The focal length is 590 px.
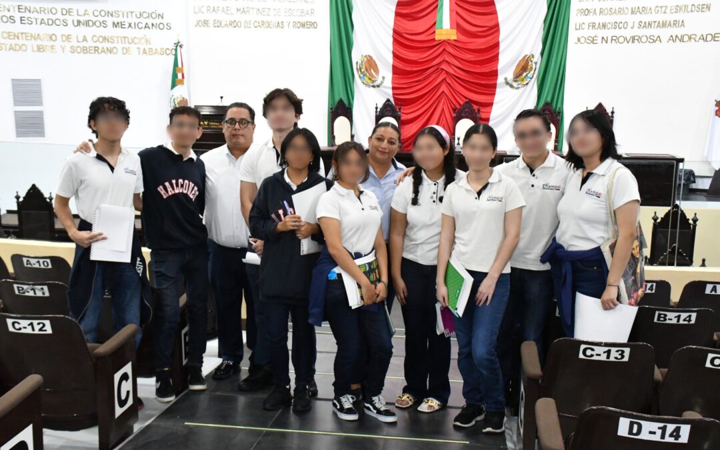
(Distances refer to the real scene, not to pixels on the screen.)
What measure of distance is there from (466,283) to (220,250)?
1500mm

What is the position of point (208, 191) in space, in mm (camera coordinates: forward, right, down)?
(3350, -862, -193)

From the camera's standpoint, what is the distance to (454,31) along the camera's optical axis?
8.30 meters

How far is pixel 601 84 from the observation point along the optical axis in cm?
837

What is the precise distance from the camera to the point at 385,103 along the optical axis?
837 cm

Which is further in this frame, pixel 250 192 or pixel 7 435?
pixel 250 192

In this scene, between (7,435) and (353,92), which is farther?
(353,92)

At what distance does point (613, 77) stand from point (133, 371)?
25.6 ft

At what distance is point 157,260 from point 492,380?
1826mm

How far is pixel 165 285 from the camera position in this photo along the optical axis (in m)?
3.12

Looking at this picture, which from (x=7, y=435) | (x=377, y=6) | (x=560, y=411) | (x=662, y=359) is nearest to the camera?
(x=7, y=435)

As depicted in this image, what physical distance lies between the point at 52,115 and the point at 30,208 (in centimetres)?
415

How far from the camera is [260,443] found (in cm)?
274

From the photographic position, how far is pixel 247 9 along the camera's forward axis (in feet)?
28.7

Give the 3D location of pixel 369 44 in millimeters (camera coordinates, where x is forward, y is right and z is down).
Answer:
(8602, 131, -2636)

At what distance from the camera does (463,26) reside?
8.34 m

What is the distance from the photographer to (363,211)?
2.83 m

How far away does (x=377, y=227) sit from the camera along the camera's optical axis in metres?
2.89

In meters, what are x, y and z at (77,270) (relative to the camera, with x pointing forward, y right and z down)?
(2.89, -1.38, 0.22)

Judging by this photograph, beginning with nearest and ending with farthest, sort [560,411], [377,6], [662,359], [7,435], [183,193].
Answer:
1. [7,435]
2. [560,411]
3. [662,359]
4. [183,193]
5. [377,6]

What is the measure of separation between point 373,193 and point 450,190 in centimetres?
39

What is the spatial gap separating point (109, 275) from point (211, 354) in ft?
3.85

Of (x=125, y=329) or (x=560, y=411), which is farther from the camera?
(x=125, y=329)
